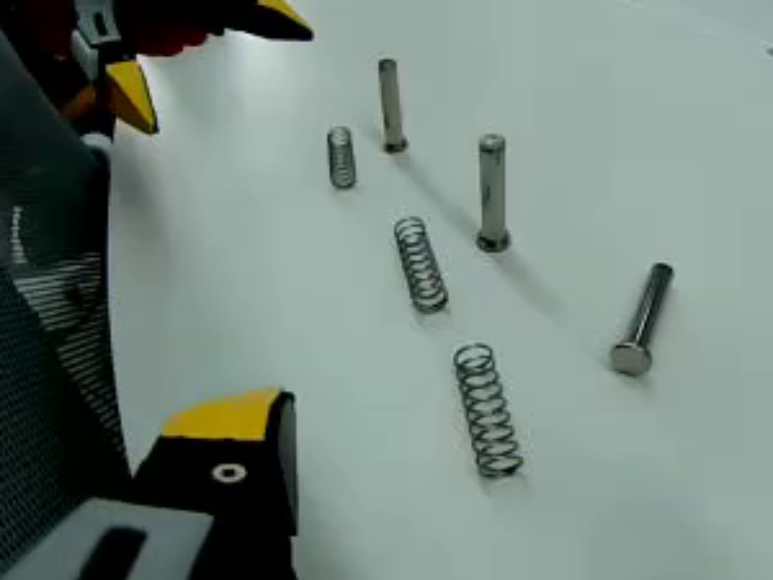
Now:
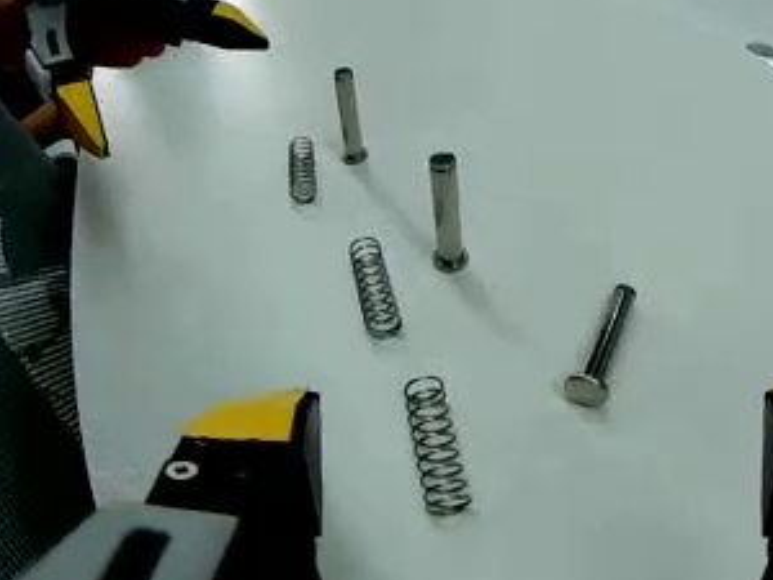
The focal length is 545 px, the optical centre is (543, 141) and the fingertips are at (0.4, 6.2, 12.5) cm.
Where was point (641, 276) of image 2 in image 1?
[675, 258]
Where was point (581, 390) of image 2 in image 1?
[626, 358]
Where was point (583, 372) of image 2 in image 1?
[628, 341]
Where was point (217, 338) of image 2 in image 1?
[259, 316]
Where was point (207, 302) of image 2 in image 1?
[246, 284]
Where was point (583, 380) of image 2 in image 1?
[629, 348]
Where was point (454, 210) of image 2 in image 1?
[500, 192]
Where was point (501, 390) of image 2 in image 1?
[546, 361]
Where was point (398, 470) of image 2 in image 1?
[447, 435]
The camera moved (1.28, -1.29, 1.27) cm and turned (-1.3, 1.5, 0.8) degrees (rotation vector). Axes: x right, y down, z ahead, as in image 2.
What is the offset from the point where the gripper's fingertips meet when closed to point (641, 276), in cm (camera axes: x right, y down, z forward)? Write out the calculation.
Match in image 1: (675, 258)
Lens distortion: small
Without the rotation = (675, 258) rotated by (1.3, -1.5, -0.8) degrees = (661, 243)
Disparity in y = 243 - 276 = -33 px
Pixels from centre = 243 - 141 = 102 px
Depth = (focal length * move down - pixels from centre * move ahead) / disparity = (545 * (-1.29) - 102 * 1.27) / (-33) = (-703.05 - 129.54) / (-33) = -832.59 / (-33) = 25.2 cm
Right of the camera ~ 4.7 cm
Down from the camera ~ 6.5 cm
From the fingertips = (right, down, depth) - fingertips = (4.7, 6.5, 25.2) - (0.4, 6.2, 12.5) = (4.3, 0.3, 12.7) cm
Would closing now pinch that exact spot? no
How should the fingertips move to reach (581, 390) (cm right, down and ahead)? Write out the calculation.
Match in image 1: (626, 358)
Lens distortion: too large to triangulate
Depth by eye ~ 18.5 cm
Right of the camera ~ 1.4 cm
Down from the camera ~ 9.1 cm
From the fingertips = (right, down, depth) - fingertips = (1.4, 9.1, 18.5) - (0.4, 6.2, 12.5) = (1.0, 2.9, 6.0) cm
Would closing now pinch that exact spot? no
